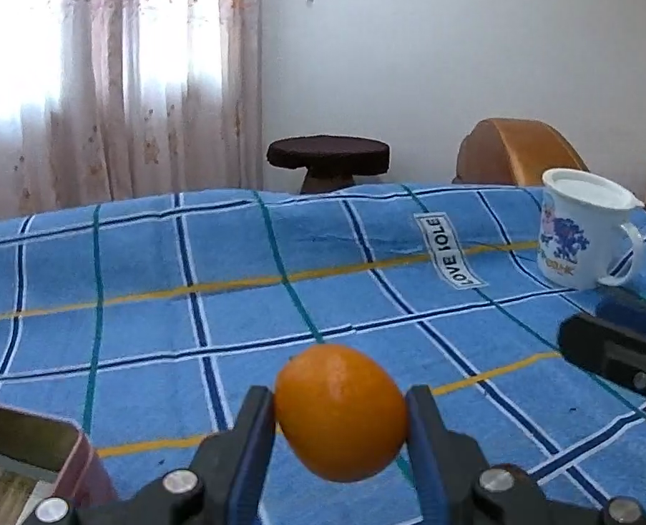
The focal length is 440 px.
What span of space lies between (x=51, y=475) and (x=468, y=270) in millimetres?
369

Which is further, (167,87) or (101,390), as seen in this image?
(167,87)

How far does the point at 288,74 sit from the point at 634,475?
254.1 centimetres

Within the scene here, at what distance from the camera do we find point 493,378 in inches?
9.89

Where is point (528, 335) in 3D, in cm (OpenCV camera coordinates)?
(15.1, 5.3, 29.3)

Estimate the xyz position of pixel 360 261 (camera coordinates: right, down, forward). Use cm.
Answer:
(3.3, -0.1, 38.1)

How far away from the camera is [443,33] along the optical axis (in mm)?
2124

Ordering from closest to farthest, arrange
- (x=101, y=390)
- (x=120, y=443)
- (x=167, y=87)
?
(x=120, y=443) → (x=101, y=390) → (x=167, y=87)

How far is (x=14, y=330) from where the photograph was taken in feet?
0.930

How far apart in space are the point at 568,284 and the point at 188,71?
1888mm

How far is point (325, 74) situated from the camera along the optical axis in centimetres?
234.4

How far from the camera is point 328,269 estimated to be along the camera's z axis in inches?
14.66

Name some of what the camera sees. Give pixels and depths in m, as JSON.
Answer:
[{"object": "blue checked tablecloth", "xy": [209, 315], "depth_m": 0.316}]

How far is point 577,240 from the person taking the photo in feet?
1.138

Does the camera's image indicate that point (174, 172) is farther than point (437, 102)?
No

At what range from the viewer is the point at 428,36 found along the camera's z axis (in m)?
2.152

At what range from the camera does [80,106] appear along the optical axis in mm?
1137

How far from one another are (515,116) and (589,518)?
8.329ft
